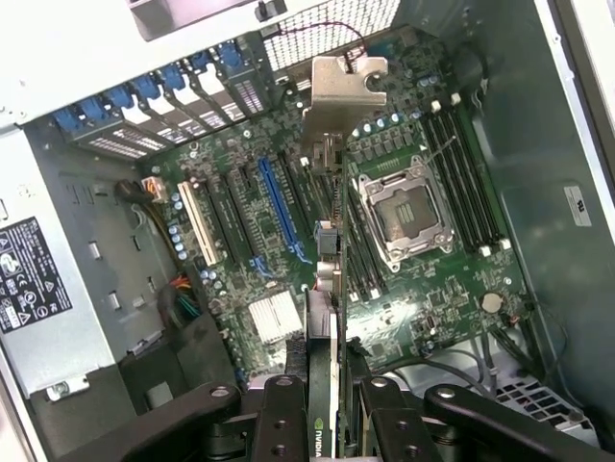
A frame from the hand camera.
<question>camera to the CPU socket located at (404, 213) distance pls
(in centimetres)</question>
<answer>37.6</answer>
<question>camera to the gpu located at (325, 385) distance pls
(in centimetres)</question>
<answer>13.1</answer>
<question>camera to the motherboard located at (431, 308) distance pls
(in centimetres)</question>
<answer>38.3</answer>
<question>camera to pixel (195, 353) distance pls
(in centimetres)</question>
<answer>30.1</answer>
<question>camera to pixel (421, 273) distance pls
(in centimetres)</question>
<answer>38.1</answer>
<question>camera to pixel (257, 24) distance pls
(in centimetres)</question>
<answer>22.7</answer>
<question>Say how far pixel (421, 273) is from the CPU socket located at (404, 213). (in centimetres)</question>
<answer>6.4</answer>
